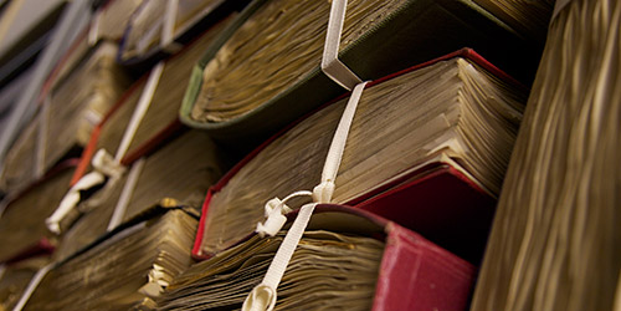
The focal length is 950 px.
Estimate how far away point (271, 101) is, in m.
0.847
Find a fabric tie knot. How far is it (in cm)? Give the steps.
Position in the image: (277, 214)
Edges: (258, 234), (302, 190)
Span in the image = √((302 - 258)² + (234 - 190)²) = 62 px
Real span ≈ 4.5 cm
Distance = focal length × real span / span in the image = 950 × 4.5 / 62 = 69.0 cm
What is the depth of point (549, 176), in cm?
59.1
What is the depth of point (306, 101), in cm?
83.7
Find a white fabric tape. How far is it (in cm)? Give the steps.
Position in the image: (338, 148)
Edges: (319, 202), (362, 82)
Span in the image = √((362 - 319)² + (202 - 82)²) = 127 px
Real span ≈ 9.7 cm
Distance = focal length × real span / span in the image = 950 × 9.7 / 127 = 72.6 cm
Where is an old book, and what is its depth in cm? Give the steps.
Position in the image: (379, 142)
Edges: (205, 207), (523, 90)
Span in the image = √((523 - 205)² + (207 - 90)²) = 339 px
Real span ≈ 24.9 cm
Distance = focal length × real span / span in the image = 950 × 24.9 / 339 = 69.8 cm
